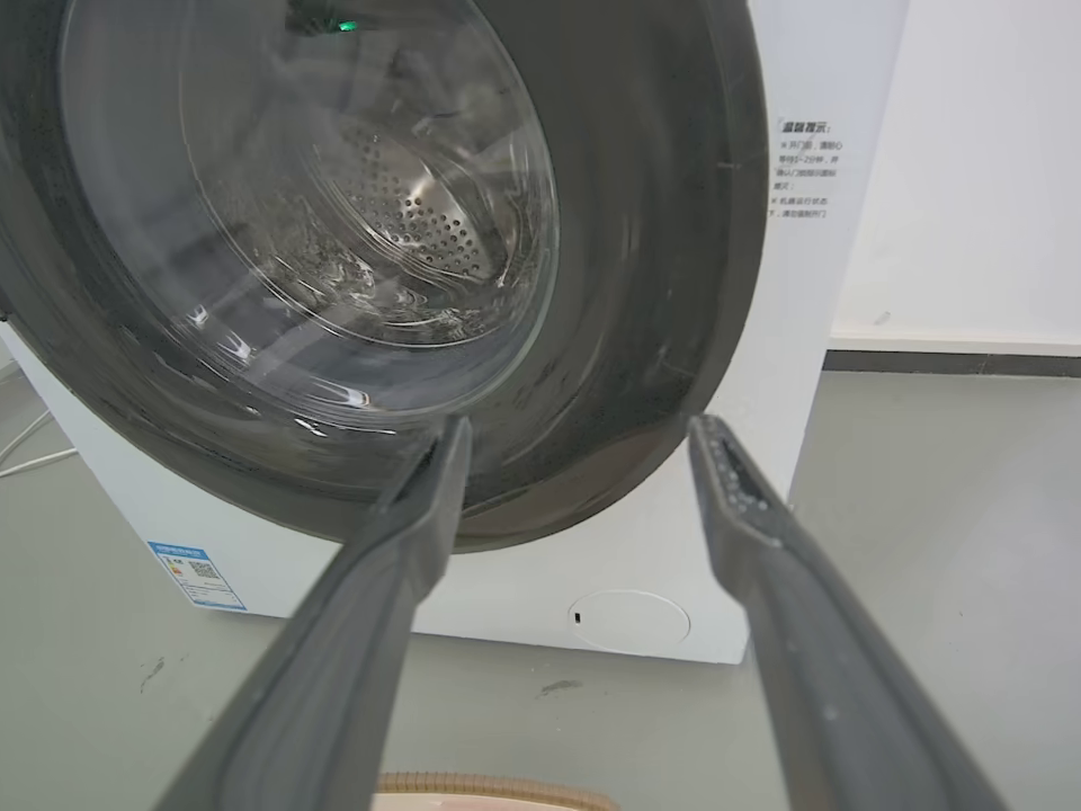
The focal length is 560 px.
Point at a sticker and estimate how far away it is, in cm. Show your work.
Location: (805, 142)
Edges: (803, 221), (811, 120)
Apparent size = sqrt((811 - 803)^2 + (221 - 120)^2) = 101 px
Physical size: about 4.7 cm
Distance from the camera = focal length * physical size / apparent size = 560 * 4.7 / 101 = 26.1 cm
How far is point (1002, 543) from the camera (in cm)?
67.8
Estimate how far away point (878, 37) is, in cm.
23.1
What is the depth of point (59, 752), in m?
0.538
